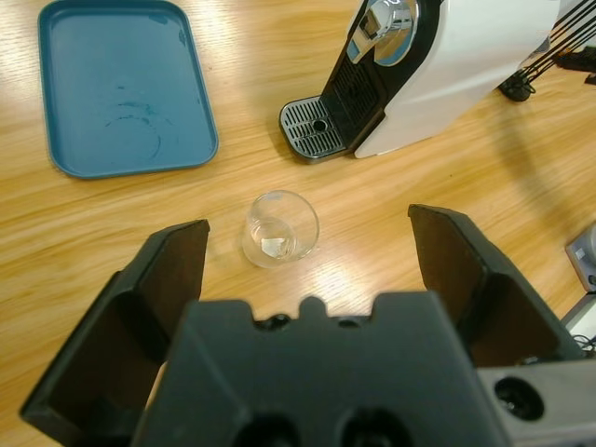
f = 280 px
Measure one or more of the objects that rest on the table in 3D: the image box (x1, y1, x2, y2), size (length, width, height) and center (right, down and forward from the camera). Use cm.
1. clear glass cup: [242, 190, 319, 268]; [7.6, 7.1, 7.0]; [-2.1, 0.8, 31.2] cm

